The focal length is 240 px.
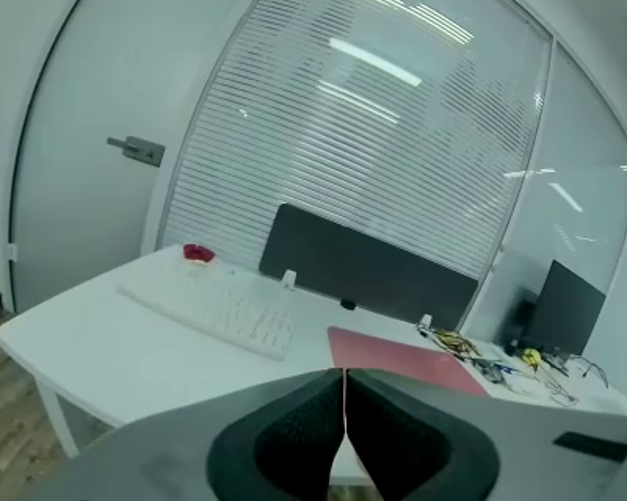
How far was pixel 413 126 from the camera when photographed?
0.690m

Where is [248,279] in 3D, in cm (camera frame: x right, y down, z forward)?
(-18.8, 8.3, 67.6)

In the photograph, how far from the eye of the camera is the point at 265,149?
2.251 feet

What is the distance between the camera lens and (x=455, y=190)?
740 mm

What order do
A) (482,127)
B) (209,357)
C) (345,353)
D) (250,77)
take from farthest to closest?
(482,127) > (250,77) > (345,353) > (209,357)

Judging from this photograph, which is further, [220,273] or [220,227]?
[220,227]

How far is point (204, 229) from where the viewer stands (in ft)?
2.375

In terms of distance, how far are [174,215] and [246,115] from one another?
384 millimetres

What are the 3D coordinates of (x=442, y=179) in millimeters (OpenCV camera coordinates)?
(442, -250, 731)

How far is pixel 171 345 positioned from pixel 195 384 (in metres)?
0.084

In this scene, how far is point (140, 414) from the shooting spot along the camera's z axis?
207 mm

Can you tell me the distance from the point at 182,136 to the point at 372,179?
59.9cm

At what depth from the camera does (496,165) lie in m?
0.726

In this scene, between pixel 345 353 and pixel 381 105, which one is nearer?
pixel 345 353

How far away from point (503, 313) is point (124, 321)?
4.183 ft

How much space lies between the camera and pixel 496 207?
2.492 feet

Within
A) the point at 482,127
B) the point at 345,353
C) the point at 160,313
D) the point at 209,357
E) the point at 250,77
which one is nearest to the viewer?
the point at 209,357

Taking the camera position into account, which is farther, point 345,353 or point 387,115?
point 387,115

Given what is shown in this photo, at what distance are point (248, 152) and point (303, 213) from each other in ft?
0.829

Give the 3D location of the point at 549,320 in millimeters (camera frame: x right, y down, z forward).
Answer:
(974, 291, 691)

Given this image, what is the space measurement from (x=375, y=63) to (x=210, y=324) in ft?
2.843

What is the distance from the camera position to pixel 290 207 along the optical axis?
0.687m

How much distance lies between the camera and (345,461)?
237 mm
